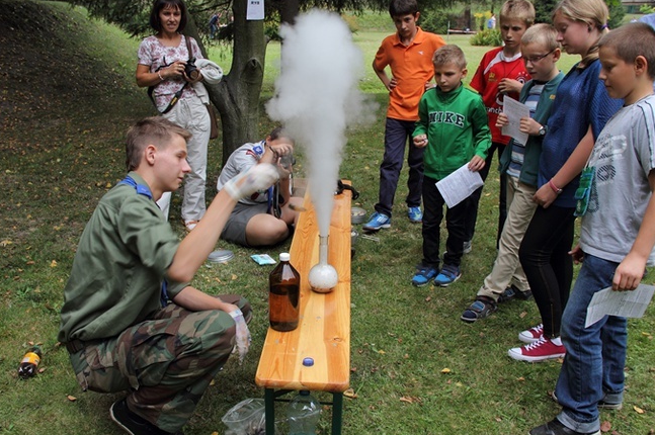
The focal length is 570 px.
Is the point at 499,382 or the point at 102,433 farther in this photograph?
the point at 499,382

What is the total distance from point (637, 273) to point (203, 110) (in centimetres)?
430

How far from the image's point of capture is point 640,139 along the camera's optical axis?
104 inches

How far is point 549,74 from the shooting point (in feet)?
12.8

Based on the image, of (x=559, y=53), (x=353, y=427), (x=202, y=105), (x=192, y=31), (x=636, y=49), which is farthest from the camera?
(x=192, y=31)

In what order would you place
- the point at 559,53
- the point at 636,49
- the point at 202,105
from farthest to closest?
the point at 202,105 > the point at 559,53 > the point at 636,49

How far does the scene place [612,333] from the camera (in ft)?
10.3

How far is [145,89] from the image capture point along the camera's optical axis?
1363cm

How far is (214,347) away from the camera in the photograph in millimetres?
2756

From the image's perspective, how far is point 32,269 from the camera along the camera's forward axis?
4.95 metres

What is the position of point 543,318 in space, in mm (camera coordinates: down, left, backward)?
(675, -1442, -3804)

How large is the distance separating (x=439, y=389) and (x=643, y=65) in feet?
6.98

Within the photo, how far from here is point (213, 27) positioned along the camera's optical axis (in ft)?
34.4

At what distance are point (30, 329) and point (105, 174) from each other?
3980mm

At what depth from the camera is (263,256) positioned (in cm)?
533

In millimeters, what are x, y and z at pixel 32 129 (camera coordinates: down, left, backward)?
(-1489, 5016, -9668)

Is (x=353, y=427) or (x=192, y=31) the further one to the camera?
(x=192, y=31)

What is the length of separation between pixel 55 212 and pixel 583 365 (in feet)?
18.2

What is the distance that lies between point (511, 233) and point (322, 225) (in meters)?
1.52

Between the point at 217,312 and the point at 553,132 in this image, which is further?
the point at 553,132

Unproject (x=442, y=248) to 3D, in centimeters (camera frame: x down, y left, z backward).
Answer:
(31, -114, -563)

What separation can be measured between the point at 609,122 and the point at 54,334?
12.4 feet

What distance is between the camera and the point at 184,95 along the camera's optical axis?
557 cm
